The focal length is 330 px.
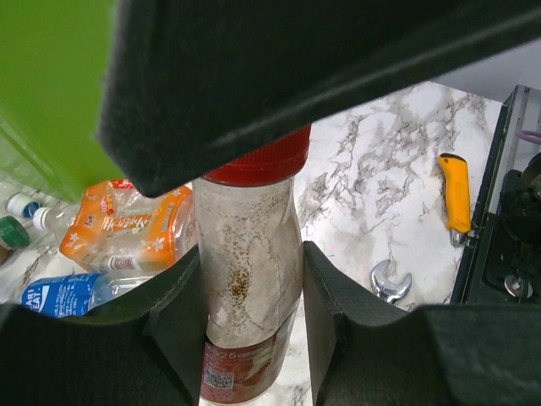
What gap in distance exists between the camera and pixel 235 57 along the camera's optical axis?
0.042 metres

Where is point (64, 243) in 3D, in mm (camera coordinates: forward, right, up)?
(376, -239, -41)

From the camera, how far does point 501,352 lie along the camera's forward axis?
0.104ft

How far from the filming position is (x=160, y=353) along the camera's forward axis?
0.255 ft

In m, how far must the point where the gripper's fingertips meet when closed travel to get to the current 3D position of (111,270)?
0.283

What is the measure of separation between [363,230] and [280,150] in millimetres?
374

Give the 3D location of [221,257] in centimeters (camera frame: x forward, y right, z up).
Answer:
(10.8, -1.7, -1.6)

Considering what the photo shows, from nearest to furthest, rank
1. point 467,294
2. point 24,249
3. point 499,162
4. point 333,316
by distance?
point 333,316
point 467,294
point 24,249
point 499,162

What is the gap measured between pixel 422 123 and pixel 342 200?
21.6 cm

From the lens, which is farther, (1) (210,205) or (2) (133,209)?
(2) (133,209)

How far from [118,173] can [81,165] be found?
0.063 metres

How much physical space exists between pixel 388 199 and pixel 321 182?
0.097 meters

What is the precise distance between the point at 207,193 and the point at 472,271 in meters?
0.408

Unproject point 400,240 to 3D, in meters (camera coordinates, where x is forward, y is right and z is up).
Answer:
(0.431, 0.166, -0.044)

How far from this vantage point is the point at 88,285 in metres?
0.339

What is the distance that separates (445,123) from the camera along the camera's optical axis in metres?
0.549

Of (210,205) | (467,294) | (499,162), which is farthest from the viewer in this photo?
(499,162)

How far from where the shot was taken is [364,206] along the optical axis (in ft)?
1.509

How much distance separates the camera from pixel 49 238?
17.13 inches

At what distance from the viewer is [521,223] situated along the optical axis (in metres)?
0.403

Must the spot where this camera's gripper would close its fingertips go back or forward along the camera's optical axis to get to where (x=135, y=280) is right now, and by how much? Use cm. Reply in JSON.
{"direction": "forward", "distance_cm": 23.2}

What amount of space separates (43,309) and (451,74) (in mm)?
729

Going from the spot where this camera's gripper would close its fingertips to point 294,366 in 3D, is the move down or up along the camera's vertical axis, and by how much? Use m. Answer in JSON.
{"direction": "down", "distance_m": 0.150}

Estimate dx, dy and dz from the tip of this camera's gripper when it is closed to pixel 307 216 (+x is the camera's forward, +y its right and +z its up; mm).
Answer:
(303, 53, 7)

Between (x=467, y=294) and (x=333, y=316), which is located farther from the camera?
(x=467, y=294)

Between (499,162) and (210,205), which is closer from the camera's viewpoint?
(210,205)

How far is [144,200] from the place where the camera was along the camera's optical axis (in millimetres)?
410
